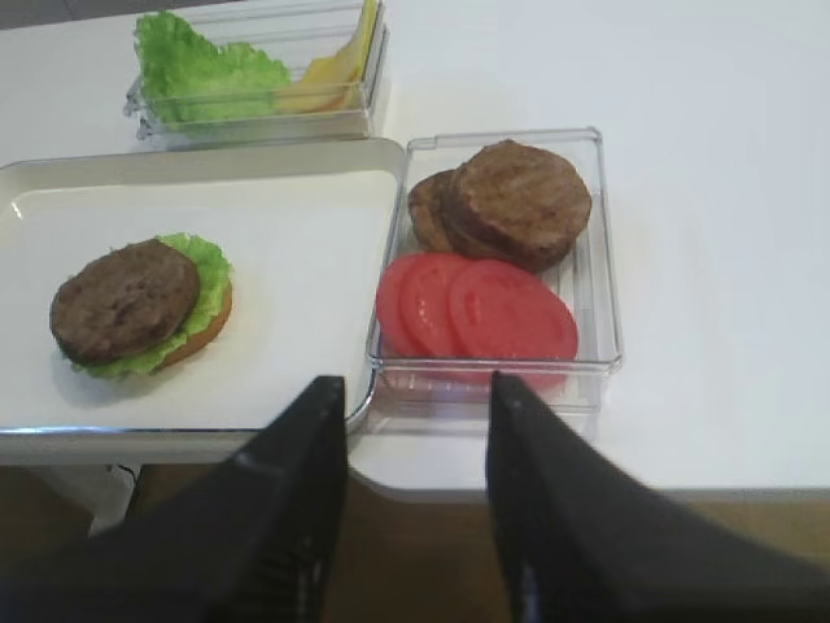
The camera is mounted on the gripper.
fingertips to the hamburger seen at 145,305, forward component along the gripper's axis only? Estimated 26.2 cm.
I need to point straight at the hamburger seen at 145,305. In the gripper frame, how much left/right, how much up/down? It's 16.5 cm to the left and 7.7 cm down in the gripper's frame.
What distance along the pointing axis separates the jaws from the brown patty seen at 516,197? Approximately 29.9 cm.
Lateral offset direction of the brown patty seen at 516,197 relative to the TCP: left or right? Easy: right.
